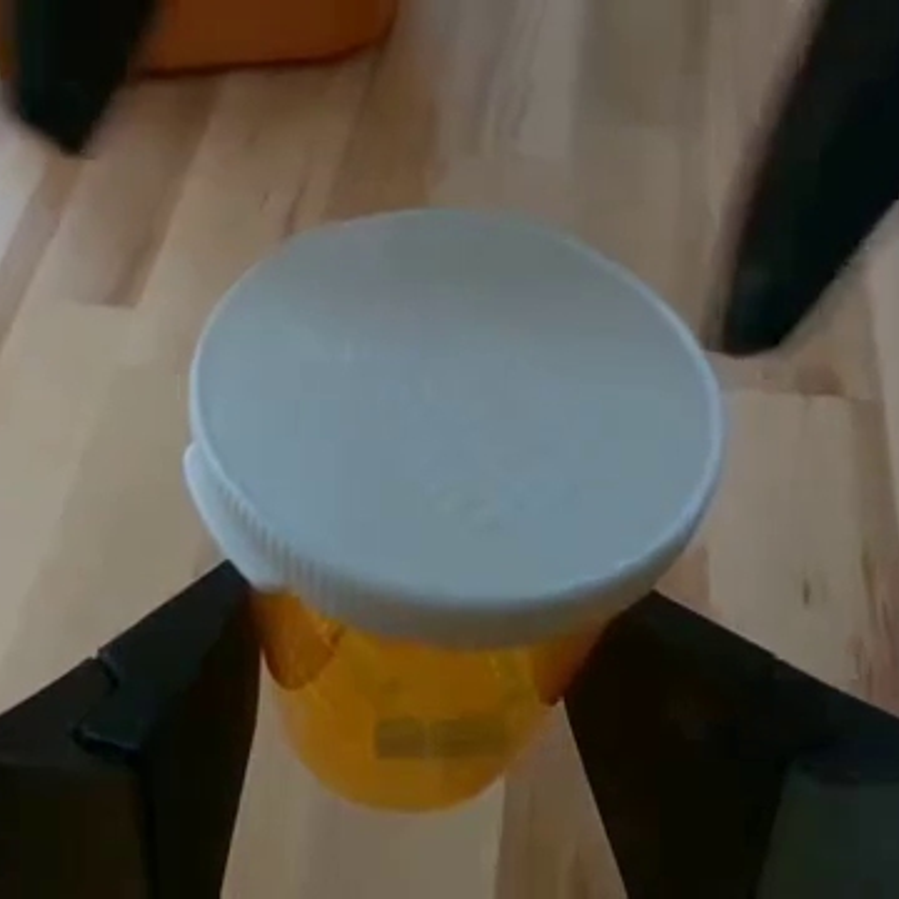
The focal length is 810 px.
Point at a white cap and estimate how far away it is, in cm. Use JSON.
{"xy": [453, 458], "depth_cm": 6.2}
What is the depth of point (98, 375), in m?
0.254
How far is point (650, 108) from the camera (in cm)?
27.3
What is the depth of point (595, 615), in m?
0.060
